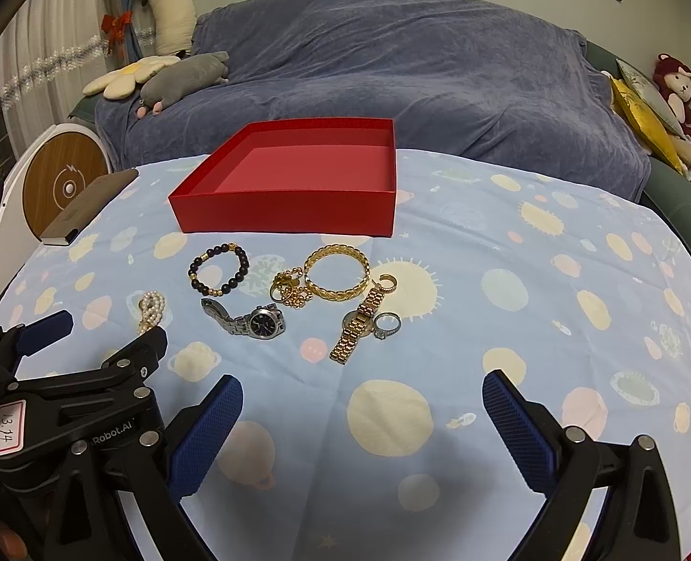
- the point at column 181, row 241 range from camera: 295mm
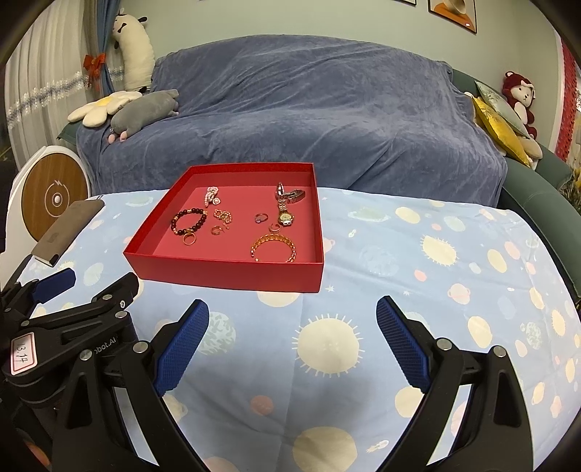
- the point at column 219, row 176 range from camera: 408mm
